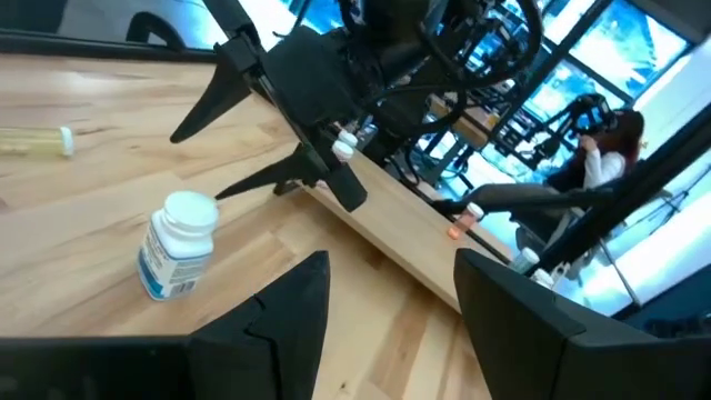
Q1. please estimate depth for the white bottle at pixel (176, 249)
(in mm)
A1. 264 millimetres

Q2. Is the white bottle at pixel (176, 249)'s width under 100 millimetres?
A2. yes

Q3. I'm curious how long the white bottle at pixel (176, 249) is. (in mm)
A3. 91 millimetres

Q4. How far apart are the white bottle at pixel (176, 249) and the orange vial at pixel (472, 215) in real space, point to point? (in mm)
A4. 424 millimetres

